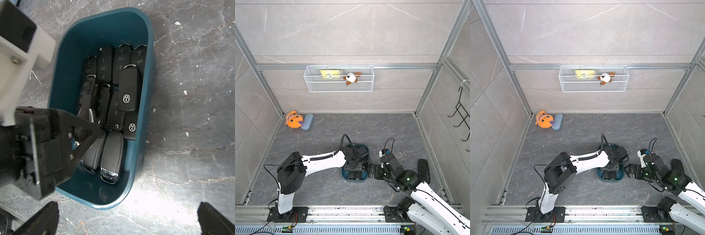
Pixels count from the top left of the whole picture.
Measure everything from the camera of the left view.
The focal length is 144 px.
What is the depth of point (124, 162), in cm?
23.2
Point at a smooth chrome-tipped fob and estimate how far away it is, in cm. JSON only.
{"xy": [112, 157], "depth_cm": 23.3}
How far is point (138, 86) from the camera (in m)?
0.210
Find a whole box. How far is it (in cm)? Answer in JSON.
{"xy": [101, 26], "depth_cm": 22.5}
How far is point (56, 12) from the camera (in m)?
0.356
